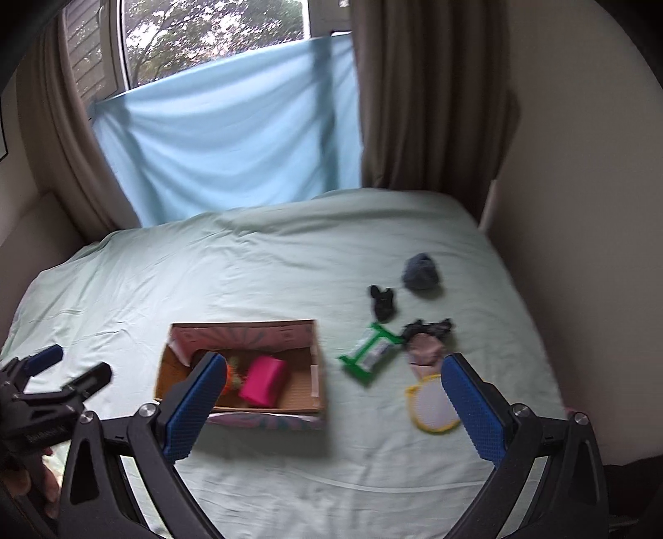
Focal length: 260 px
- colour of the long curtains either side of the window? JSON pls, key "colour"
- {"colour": "brown"}
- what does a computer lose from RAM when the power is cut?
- Everything stored in it
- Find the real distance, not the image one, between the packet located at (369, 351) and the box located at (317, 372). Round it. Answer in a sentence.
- The segment joining the packet located at (369, 351) and the box located at (317, 372) has a length of 13 cm.
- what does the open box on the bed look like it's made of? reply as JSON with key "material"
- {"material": "cardboard"}
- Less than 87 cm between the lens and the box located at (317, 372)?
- yes
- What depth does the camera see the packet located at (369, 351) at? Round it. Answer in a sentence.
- In this image, the depth of the packet located at (369, 351) is roughly 48 cm.
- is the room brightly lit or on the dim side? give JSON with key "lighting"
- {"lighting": "dim"}
